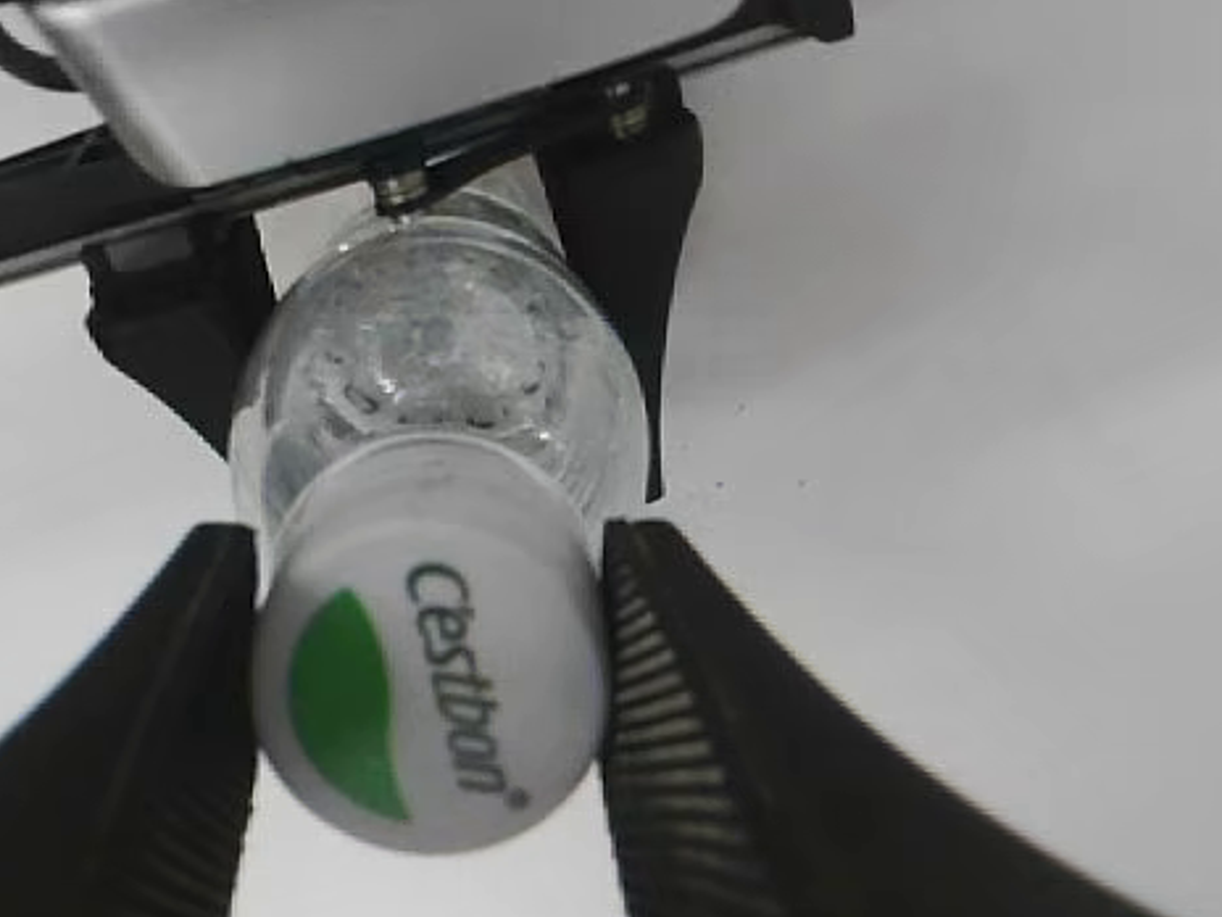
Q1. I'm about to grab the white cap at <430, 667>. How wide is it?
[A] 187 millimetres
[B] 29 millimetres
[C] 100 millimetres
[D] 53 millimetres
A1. B

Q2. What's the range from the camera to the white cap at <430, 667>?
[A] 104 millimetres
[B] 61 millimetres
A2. A

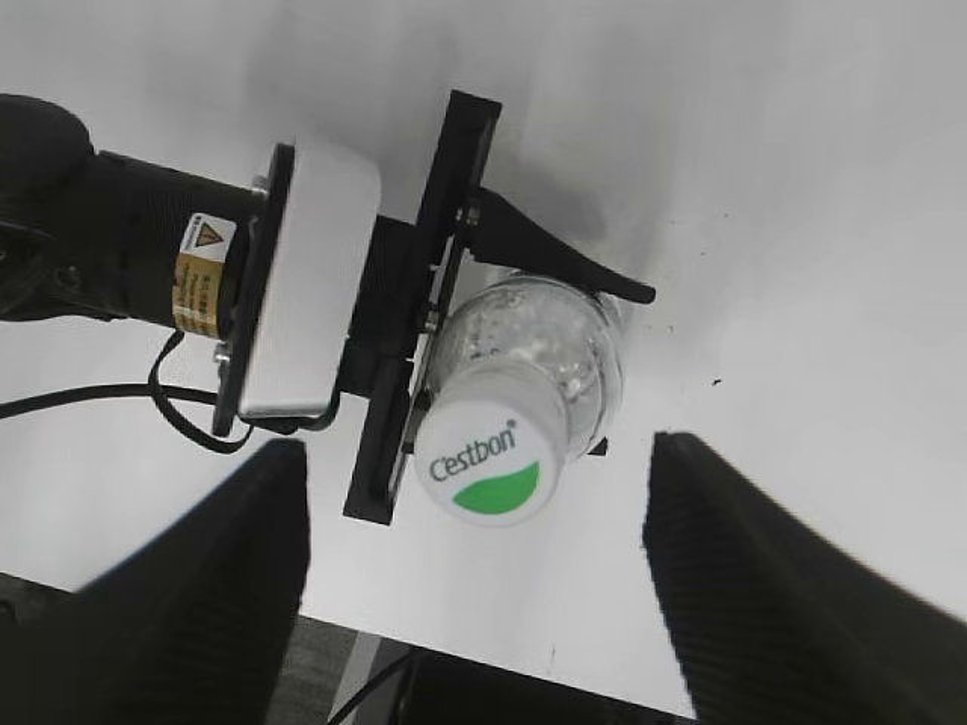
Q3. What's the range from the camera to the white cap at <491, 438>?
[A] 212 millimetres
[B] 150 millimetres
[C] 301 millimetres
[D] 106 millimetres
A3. B

